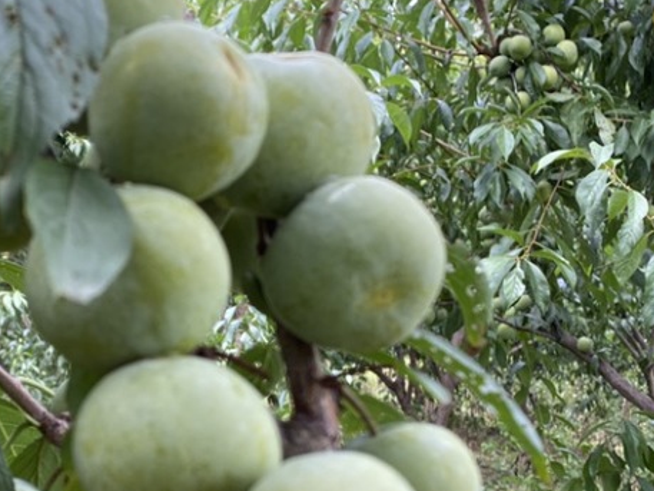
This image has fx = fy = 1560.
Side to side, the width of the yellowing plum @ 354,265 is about 1.6 in.
